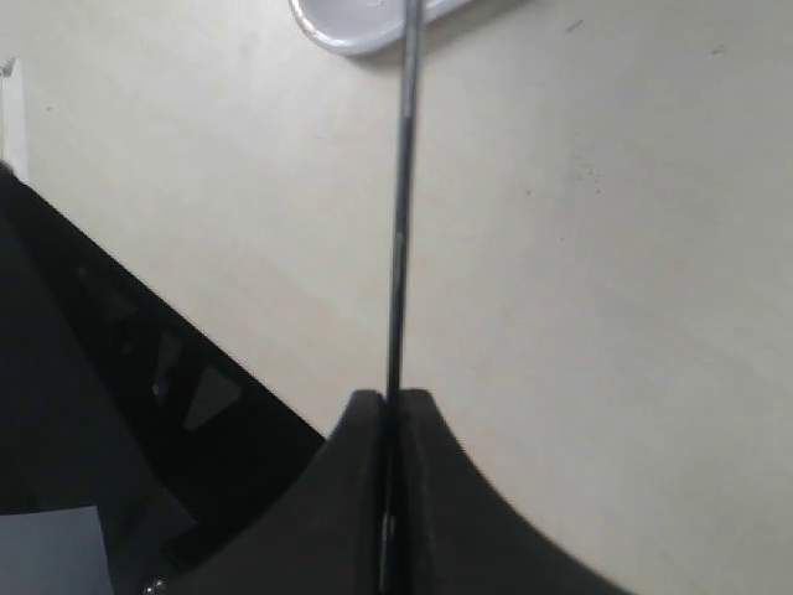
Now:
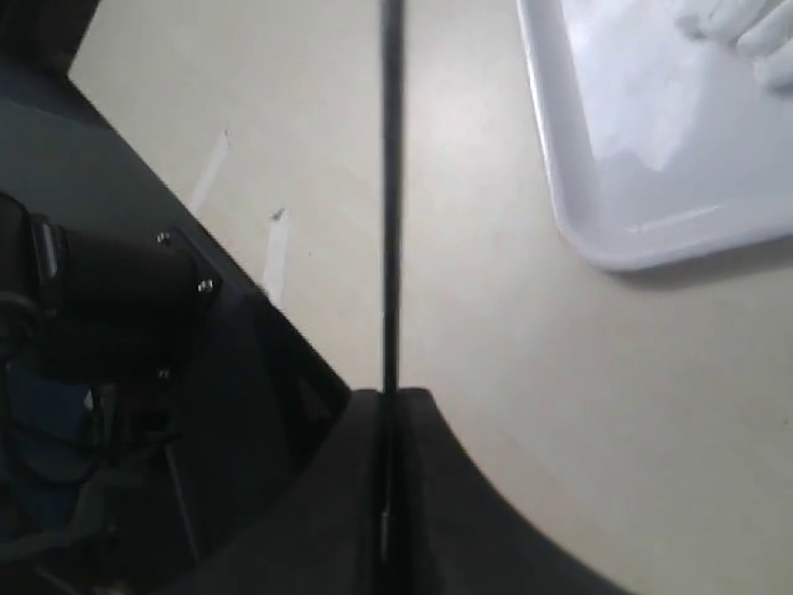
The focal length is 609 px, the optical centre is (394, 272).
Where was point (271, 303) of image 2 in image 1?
[19, 178]
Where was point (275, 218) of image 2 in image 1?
[6, 73]
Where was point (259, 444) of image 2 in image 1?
[42, 343]
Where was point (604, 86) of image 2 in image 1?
out of view
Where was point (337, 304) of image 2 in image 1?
[87, 163]
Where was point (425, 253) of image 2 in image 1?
[170, 81]
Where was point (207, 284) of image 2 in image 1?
out of view
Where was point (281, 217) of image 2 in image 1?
[14, 70]
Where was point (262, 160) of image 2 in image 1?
out of view
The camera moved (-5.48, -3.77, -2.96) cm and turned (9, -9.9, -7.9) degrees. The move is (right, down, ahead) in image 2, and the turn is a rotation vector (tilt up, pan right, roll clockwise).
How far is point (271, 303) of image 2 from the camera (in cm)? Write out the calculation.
Same point in image 1: (19, 178)
Lens distortion: small
Corrected for the turn = (19, 178) rotated by (-9, 9.9, 7.9) degrees = (164, 239)
Shift in x = 164 - 271 = -107 px
Pixels from centre = 164 - 394 = -230 px
Depth = (focal length * move right - pixels from centre * move ahead) / shift = (609 * (-5.48) - (-230) * (-2.96)) / (-107) = (-3337.32 - 680.8) / (-107) = -4018.12 / (-107) = 37.6 cm
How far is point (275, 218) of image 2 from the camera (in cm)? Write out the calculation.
Same point in image 1: (6, 73)
Lens distortion: small
Corrected for the turn = (6, 73) rotated by (-9, 9.9, 7.9) degrees = (173, 148)
Shift in x = 173 - 275 = -102 px
Pixels from centre = 173 - 394 = -221 px
Depth = (focal length * move right - pixels from centre * move ahead) / shift = (609 * (-5.48) - (-221) * (-2.96)) / (-102) = (-3337.32 - 654.16) / (-102) = -3991.48 / (-102) = 39.1 cm
